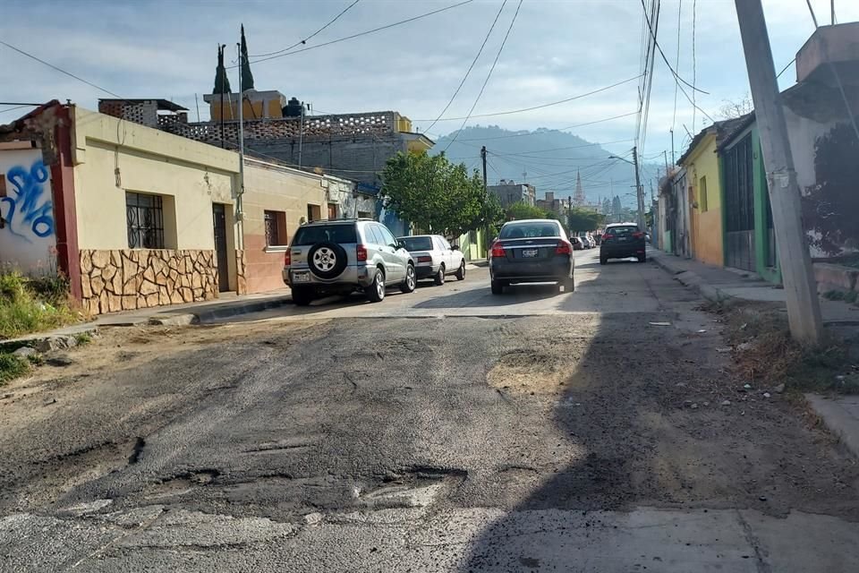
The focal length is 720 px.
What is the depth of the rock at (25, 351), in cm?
829.7
